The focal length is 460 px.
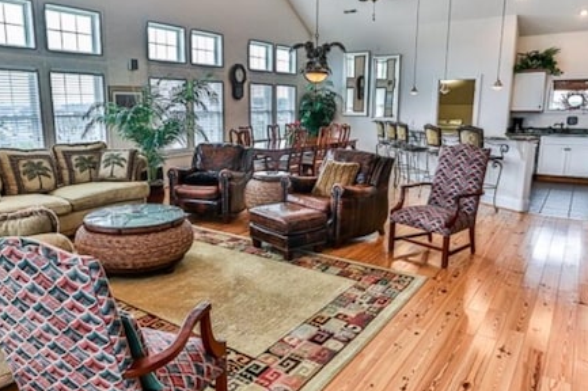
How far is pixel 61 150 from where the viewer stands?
527cm

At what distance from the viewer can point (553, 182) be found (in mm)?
9273

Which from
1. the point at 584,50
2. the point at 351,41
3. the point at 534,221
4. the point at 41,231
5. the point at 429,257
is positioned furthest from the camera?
the point at 351,41

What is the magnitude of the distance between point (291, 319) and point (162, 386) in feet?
5.41

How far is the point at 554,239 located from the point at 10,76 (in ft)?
21.9

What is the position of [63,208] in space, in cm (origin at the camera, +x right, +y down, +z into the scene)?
(-240, 13, 453)

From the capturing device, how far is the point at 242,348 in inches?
110

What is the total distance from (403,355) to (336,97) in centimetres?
902

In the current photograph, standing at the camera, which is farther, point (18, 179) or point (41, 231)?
point (18, 179)

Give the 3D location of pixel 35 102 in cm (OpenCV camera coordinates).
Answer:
(-338, -122, 569)

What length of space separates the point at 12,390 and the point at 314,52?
21.4ft

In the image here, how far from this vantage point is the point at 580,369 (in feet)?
8.98

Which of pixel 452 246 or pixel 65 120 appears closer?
pixel 452 246

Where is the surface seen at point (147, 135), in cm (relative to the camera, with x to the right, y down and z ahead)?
(-201, -82, 606)

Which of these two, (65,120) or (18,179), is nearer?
(18,179)

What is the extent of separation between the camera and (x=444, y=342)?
2.98m

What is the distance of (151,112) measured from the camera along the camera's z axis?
20.2 ft

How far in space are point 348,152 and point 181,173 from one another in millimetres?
2202

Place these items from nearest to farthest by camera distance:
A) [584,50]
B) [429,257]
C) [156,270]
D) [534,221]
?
1. [156,270]
2. [429,257]
3. [534,221]
4. [584,50]

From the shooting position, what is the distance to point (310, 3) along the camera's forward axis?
32.5ft

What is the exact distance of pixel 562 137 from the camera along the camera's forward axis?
8.94m

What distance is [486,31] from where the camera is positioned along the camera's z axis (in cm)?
905

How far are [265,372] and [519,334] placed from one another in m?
1.73
